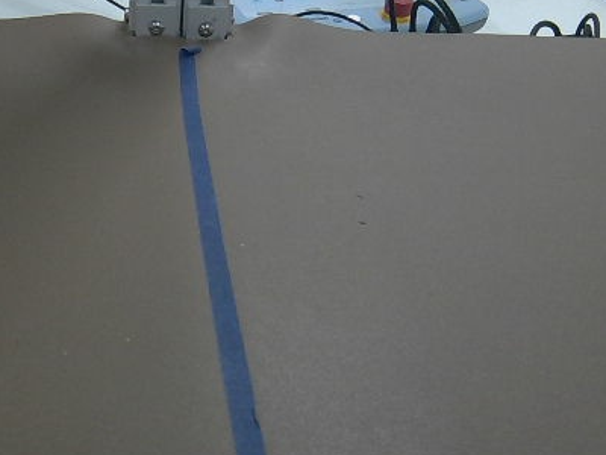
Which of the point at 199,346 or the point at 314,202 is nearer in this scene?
the point at 199,346

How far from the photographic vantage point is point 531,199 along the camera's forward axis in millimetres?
380

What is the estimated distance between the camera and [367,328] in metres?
0.29

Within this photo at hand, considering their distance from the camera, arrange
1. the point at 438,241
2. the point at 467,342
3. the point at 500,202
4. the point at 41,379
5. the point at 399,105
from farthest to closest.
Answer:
the point at 399,105, the point at 500,202, the point at 438,241, the point at 467,342, the point at 41,379

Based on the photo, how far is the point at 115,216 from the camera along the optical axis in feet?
1.05

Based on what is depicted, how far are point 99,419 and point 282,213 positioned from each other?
0.452 feet

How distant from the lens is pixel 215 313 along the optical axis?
28.5cm

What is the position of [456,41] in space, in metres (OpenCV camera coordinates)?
(0.111, -0.134, 0.516)

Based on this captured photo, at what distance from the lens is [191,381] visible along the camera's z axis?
0.26 m

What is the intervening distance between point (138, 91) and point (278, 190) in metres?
0.11

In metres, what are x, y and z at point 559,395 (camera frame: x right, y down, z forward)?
(0.098, 0.064, 0.282)

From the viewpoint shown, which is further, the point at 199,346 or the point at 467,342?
the point at 467,342

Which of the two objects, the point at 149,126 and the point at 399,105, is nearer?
the point at 149,126

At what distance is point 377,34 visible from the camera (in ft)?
1.66

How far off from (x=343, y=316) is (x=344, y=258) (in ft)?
0.12

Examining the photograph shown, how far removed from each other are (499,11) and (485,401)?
26.09 inches

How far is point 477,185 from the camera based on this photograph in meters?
0.38

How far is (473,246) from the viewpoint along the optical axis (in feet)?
1.13

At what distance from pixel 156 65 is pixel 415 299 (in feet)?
0.73

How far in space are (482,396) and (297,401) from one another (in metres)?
0.07

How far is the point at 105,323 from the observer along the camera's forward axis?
0.27m

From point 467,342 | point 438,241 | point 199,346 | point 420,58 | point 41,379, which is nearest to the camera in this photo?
point 41,379

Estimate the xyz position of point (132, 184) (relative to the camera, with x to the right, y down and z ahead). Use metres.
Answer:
(-0.084, -0.021, 0.339)
